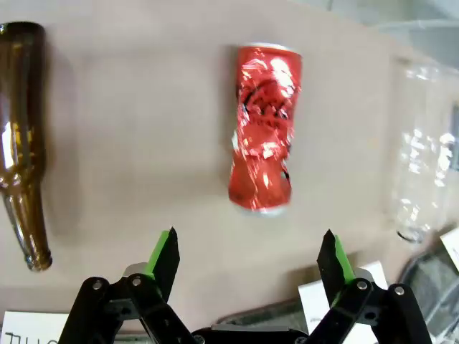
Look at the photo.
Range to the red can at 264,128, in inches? 7.3 in.
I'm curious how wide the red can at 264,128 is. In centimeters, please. 4.2 cm.
